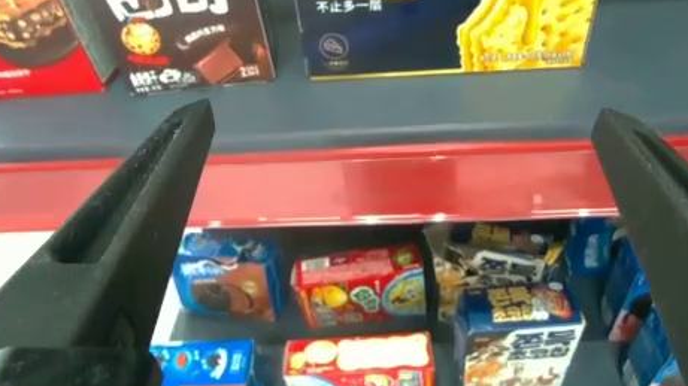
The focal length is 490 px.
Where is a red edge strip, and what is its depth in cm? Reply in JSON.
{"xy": [494, 179], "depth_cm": 25.0}
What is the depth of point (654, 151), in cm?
10.5
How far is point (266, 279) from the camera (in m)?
0.564
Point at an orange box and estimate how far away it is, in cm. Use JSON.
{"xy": [379, 365], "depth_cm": 47.1}
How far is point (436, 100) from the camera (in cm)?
27.3
